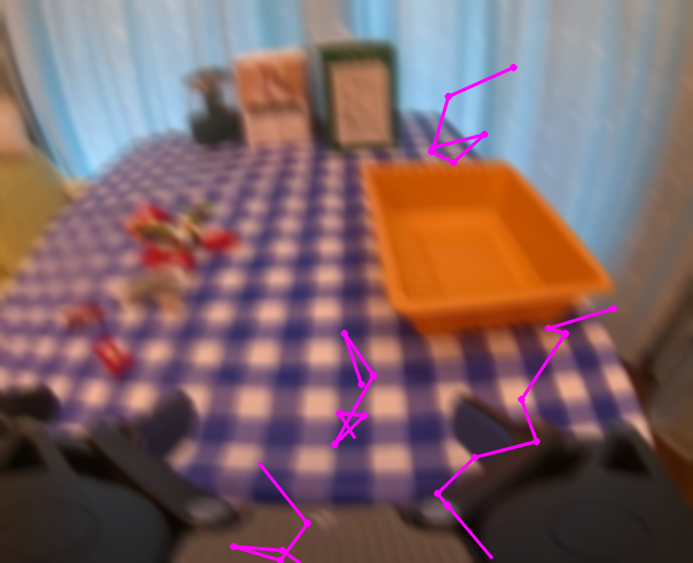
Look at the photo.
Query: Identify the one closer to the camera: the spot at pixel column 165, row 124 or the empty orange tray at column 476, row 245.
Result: the empty orange tray at column 476, row 245
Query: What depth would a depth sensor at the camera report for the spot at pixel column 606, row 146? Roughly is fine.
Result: 33 inches
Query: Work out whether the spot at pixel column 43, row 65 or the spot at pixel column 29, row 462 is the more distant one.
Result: the spot at pixel column 43, row 65
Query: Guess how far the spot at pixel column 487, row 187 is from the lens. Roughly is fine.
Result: 20 inches
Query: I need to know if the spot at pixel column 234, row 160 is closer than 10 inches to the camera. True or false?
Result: false
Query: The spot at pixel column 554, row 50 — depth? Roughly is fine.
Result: 28 inches
